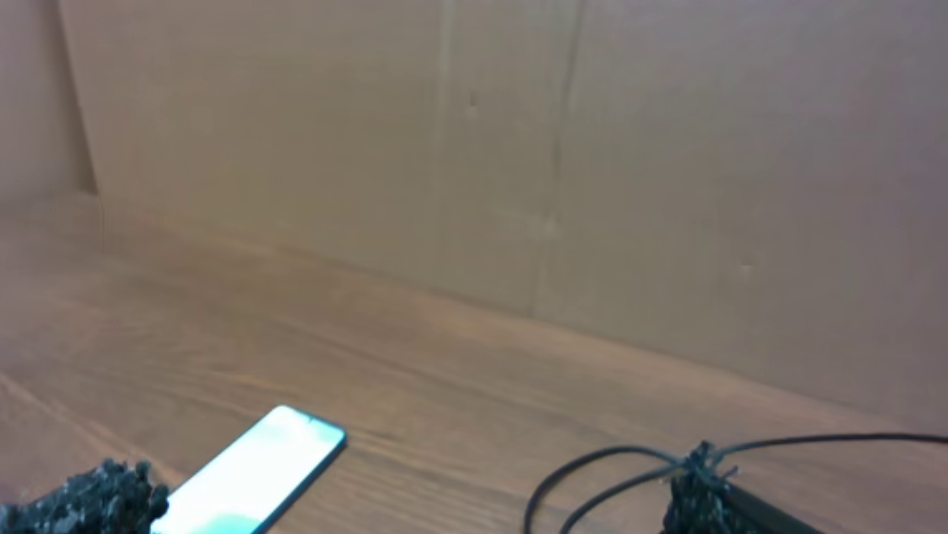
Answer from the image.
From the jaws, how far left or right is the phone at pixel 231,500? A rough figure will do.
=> To be in line with the phone at pixel 231,500, the fingertips should slide 5 inches left.
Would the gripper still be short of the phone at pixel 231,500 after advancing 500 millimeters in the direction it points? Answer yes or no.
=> No
